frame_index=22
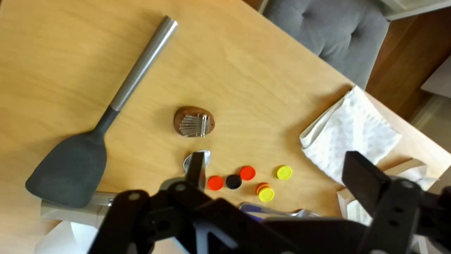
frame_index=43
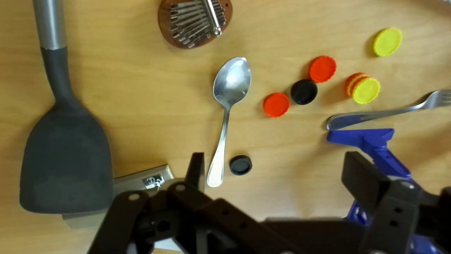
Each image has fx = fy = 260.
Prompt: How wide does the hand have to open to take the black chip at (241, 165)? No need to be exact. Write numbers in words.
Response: Three centimetres

